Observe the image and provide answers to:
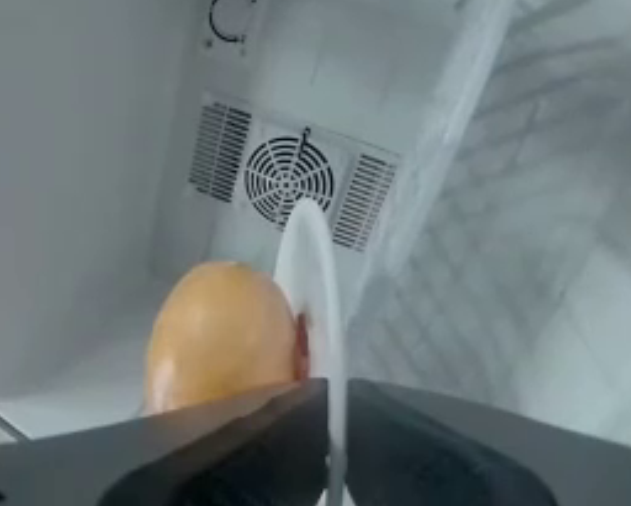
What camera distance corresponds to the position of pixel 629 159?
0.230 metres

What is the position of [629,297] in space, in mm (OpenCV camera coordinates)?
(208, 37, 204)

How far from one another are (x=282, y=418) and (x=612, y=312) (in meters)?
0.245

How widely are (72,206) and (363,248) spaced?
0.248 metres

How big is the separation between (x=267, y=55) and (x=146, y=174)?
161 millimetres

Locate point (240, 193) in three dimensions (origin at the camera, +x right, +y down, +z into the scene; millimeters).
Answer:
(-71, -55, 345)

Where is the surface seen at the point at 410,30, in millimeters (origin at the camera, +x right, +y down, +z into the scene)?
(73, -172, 252)

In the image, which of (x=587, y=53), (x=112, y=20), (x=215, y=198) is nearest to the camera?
(x=587, y=53)

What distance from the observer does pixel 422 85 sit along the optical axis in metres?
0.269

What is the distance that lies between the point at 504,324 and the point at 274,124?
288mm

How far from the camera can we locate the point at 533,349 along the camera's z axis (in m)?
0.304

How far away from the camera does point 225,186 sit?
1.134 ft

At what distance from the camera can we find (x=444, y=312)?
0.355 m

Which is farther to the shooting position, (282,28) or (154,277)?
(154,277)

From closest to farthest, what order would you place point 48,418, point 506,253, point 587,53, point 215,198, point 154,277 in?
point 587,53
point 48,418
point 506,253
point 215,198
point 154,277

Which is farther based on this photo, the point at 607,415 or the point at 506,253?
the point at 506,253

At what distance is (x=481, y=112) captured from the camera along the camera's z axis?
0.881 feet

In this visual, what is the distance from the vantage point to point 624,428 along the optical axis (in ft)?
0.570

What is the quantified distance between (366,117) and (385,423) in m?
0.249

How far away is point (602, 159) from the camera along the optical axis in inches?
9.97

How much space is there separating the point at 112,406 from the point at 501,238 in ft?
1.183

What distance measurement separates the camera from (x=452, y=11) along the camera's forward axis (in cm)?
22.1

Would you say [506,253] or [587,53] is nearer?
[587,53]
